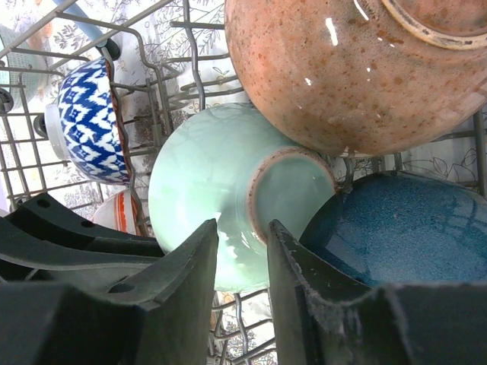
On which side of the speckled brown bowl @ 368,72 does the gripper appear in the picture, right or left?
left
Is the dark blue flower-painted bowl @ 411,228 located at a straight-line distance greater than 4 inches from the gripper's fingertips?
no
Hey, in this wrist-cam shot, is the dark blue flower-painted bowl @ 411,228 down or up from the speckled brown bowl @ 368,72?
down
